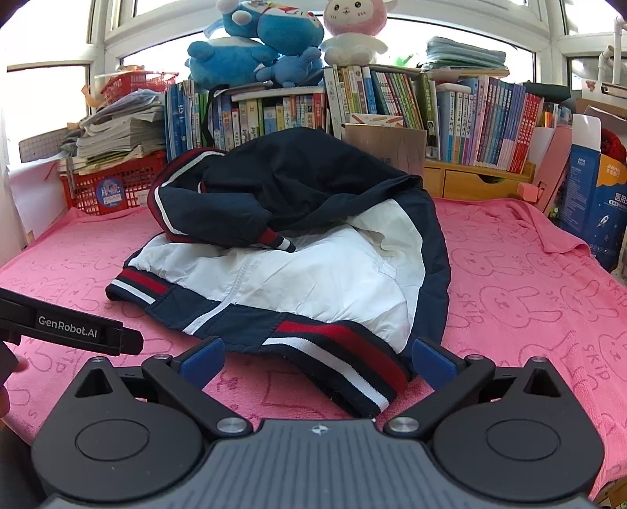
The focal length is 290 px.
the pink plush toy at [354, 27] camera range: 50.2 cm
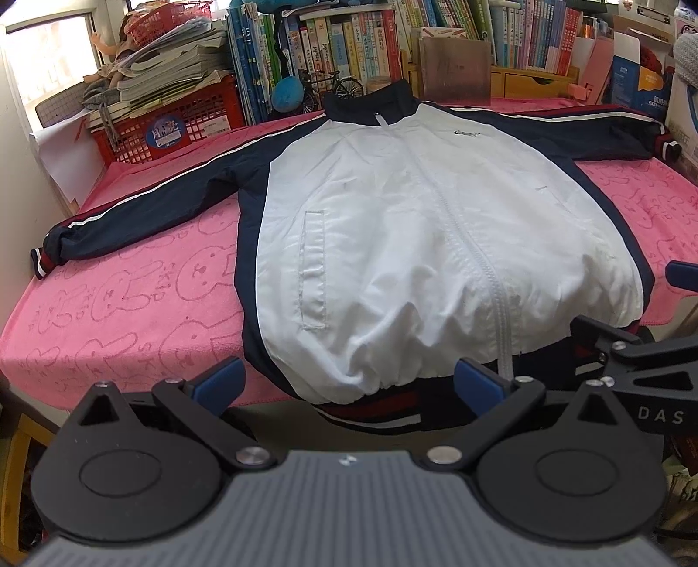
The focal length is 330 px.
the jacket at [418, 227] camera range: 28.9 cm
